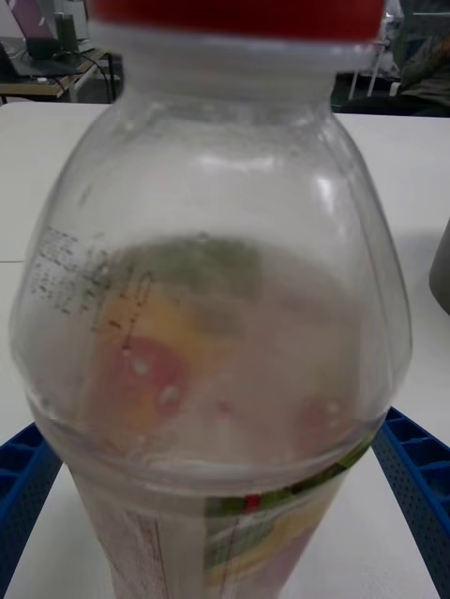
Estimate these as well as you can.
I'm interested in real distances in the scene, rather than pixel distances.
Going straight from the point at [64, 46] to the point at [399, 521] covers 224.2cm.
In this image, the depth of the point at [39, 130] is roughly 62.2cm.
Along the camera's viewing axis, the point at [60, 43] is 175.2cm out.
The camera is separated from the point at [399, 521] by 17.9cm.
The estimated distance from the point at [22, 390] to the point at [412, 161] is 65.8cm.
